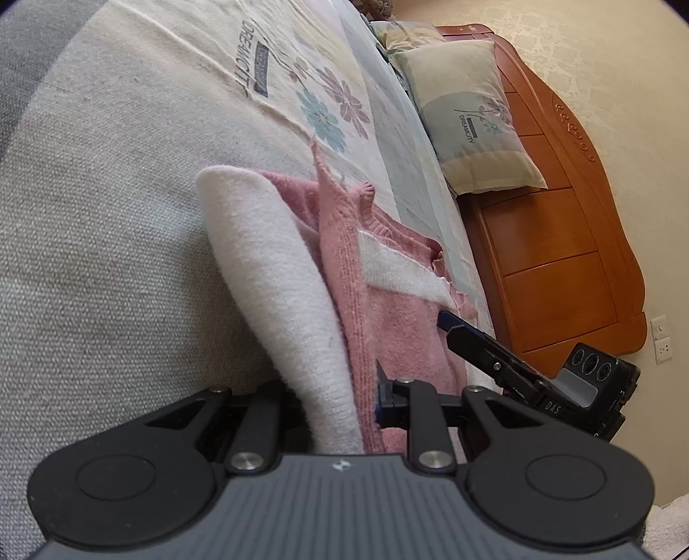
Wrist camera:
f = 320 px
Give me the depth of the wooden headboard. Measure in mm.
907 mm
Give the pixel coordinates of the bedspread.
(128, 215)
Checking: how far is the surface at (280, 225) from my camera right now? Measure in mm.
103 mm
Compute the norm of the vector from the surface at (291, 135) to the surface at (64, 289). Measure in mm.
179 mm
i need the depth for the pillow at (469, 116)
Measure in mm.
867 mm
